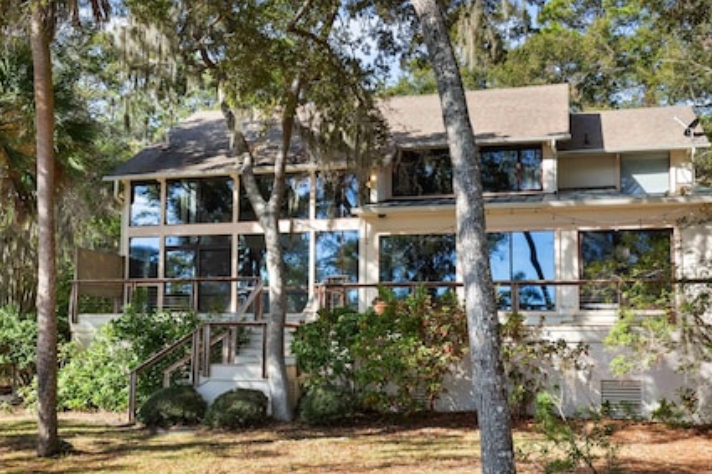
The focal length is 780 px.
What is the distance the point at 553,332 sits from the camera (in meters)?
13.3

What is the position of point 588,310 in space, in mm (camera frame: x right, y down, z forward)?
(4471, 1420, 14922)

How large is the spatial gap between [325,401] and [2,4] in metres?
7.26

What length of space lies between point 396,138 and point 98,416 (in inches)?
348

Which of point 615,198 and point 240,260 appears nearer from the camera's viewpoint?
point 615,198

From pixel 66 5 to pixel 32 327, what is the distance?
10466 millimetres

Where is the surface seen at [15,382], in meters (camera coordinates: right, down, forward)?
(-8.03, 3.44, 18.05)

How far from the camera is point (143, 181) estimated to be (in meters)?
20.1

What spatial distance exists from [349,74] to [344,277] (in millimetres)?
6320

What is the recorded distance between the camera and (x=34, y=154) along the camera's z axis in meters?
13.2

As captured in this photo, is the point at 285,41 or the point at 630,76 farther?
the point at 630,76

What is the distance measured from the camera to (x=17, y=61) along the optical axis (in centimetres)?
1245

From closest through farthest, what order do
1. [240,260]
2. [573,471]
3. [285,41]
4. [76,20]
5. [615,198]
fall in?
[573,471]
[76,20]
[285,41]
[615,198]
[240,260]

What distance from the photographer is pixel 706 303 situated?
10523 mm

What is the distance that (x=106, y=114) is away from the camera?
25690 millimetres

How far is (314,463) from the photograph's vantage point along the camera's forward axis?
9.39 metres

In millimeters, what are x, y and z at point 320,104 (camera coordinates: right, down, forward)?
(-599, -2238, 13273)

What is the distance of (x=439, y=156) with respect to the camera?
18036 mm

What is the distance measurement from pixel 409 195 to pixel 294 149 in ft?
10.2

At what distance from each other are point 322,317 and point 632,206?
23.0 ft

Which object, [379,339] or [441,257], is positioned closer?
[379,339]

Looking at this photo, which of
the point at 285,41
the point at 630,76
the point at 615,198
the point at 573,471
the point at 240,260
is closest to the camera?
the point at 573,471

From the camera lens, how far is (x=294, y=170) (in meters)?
18.3
